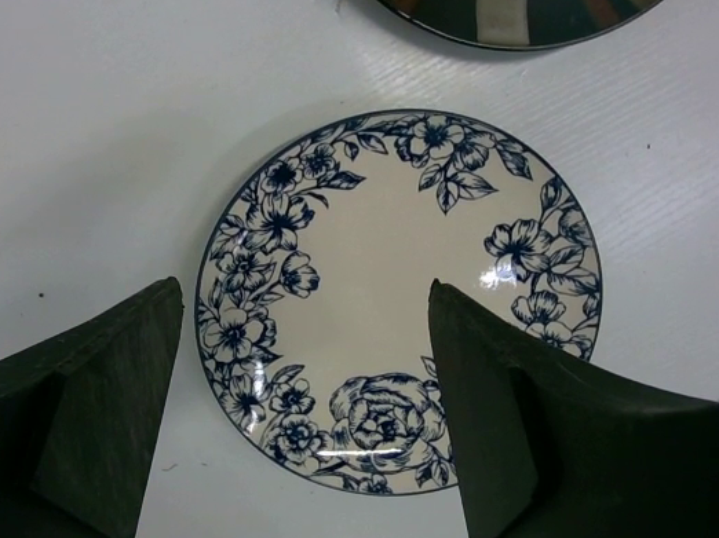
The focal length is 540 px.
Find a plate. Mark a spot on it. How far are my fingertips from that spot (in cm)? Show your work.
Where the fingertips would meet: at (304, 294), depth ≈ 14.9 cm
Plate: at (328, 248), depth ≈ 29.1 cm
Forward = object depth - fingertip depth = 29.1 - 14.9 = 14.2 cm
Right of the fingertips ≈ 0.7 cm
Down from the fingertips ≈ -0.7 cm
Distance = √(forward² + right² + down²) = √(14.2² + 0.7² + (-0.7)²) = 14.2 cm
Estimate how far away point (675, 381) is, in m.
0.326
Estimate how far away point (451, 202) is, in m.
0.289
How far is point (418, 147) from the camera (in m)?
0.275
